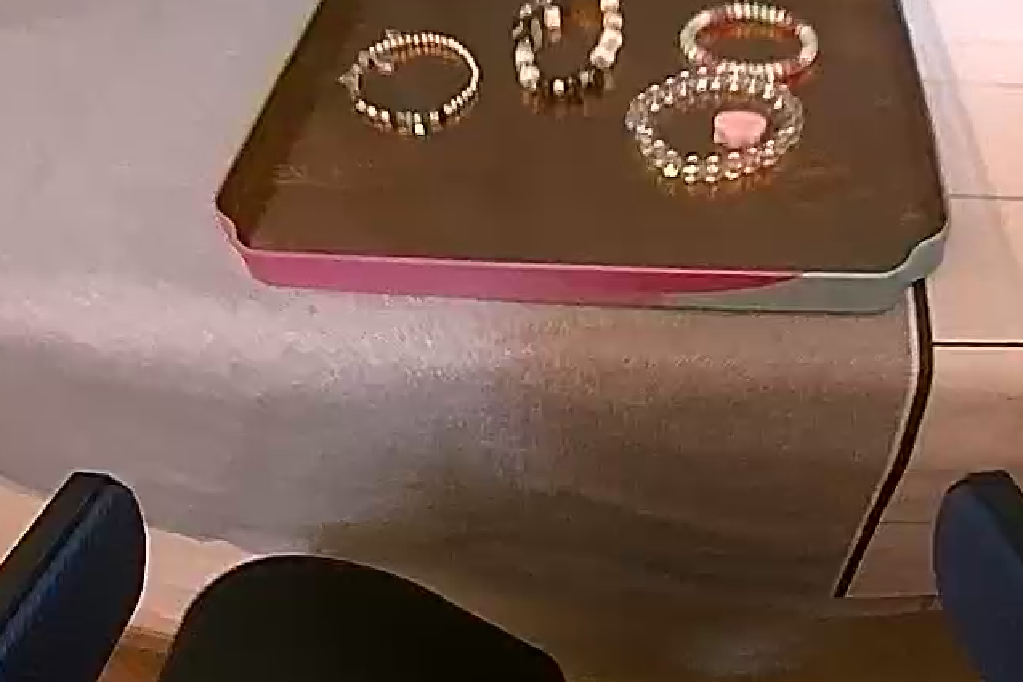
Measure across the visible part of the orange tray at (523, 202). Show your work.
Real span: about 25.8 cm
Edge pixels: (275, 85), (925, 105)
Span in pixels = sqrt((925 - 275)^2 + (105 - 85)^2) = 650 px
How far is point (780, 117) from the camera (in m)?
0.367
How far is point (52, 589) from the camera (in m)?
0.083
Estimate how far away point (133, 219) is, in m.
0.359
